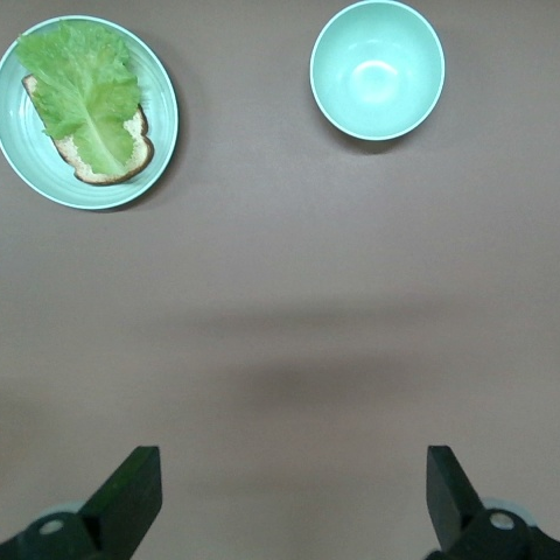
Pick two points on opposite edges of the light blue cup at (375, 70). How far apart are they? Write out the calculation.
Physical size ≈ 13.5 cm
Edges: (310, 70), (443, 70)
Size in pixels = 443 - 310 = 133 px
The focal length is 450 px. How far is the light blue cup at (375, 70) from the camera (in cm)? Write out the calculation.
Depth = focal length * physical size / size in pixels = 450 * 13.5 / 133 = 45.7 cm
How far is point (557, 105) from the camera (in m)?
0.506
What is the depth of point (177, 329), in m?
0.545
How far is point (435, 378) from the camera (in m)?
0.556
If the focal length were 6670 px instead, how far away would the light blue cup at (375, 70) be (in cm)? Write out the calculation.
Depth = focal length * physical size / size in pixels = 6670 * 13.5 / 133 = 677.0 cm
